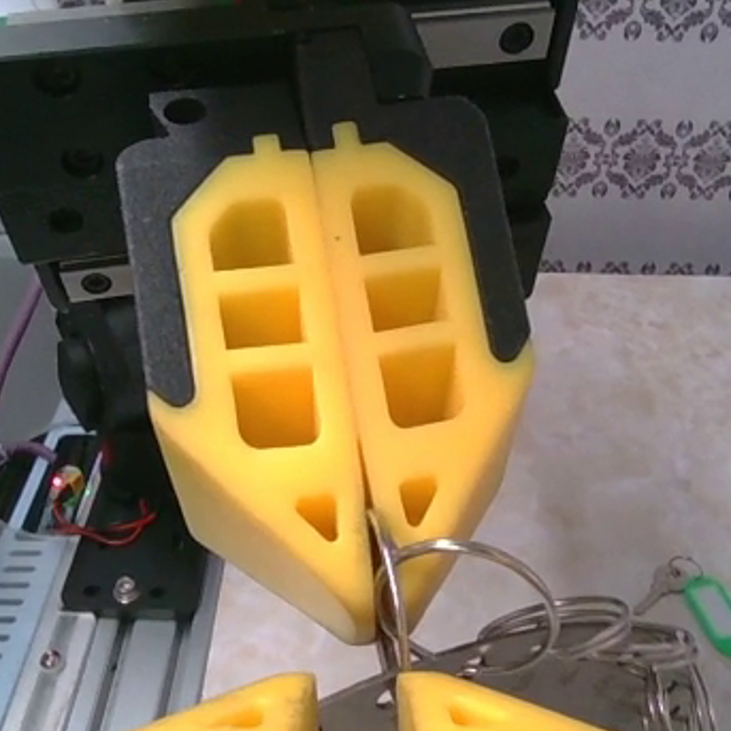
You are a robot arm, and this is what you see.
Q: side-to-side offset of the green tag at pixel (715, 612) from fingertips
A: Right 188 millimetres
